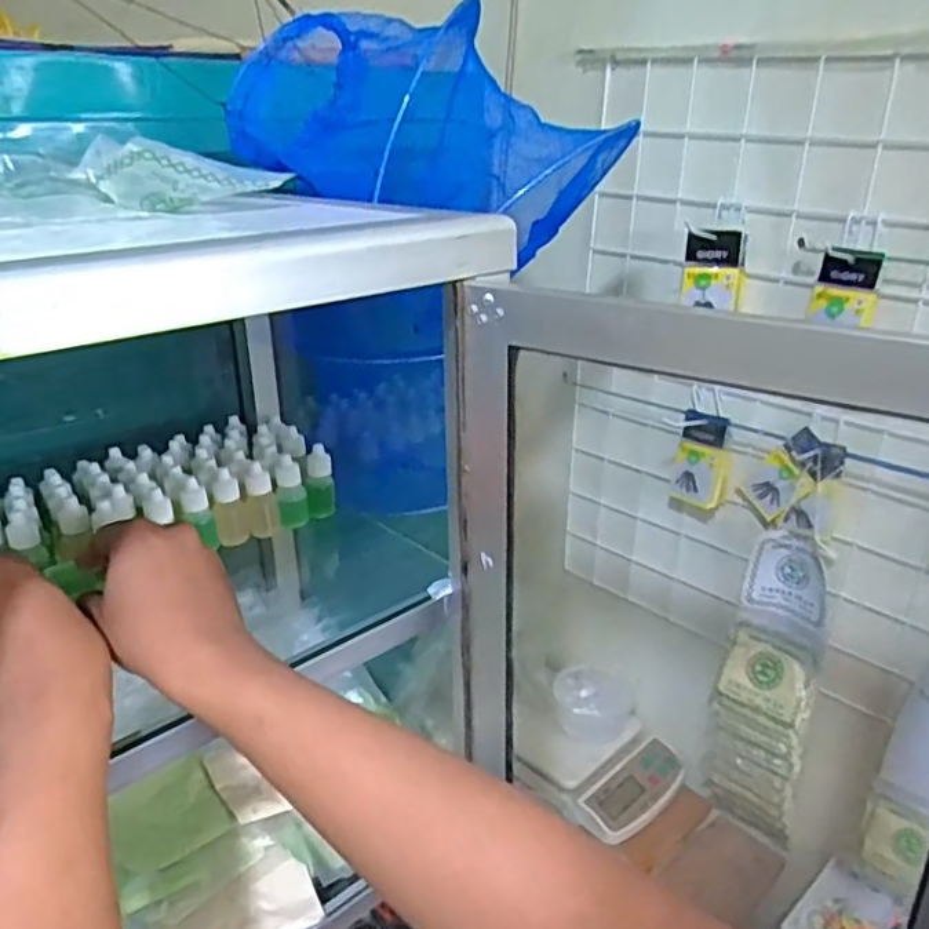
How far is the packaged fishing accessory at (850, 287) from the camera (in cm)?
68.1
